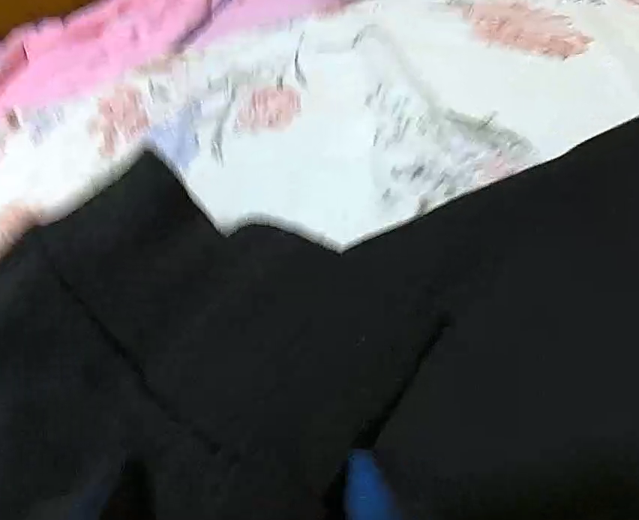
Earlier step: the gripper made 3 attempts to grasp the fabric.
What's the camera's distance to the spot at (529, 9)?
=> 0.302 meters
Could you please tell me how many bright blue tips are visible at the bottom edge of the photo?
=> There is one bright blue tip at the bottom edge.
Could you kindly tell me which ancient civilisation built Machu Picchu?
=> Machu Picchu was built by the Inca civilisation.
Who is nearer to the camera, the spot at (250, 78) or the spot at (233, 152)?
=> the spot at (233, 152)
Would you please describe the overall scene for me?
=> A large piece of black fabric with visible seams or folds fills the lower part of the view, lying on a white cloth with a floral pattern. Some pink fabric is bunched up at the upper left, and a blue tip shows at the bottom edge.
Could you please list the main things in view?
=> In view are a black piece of fabric, a white floral cloth, some pink fabric and a blue tip at the bottom edge.
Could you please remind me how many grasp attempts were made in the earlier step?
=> 3 attempts.
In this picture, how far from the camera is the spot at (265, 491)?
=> 0.114 meters
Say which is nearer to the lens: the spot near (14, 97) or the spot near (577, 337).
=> the spot near (577, 337)
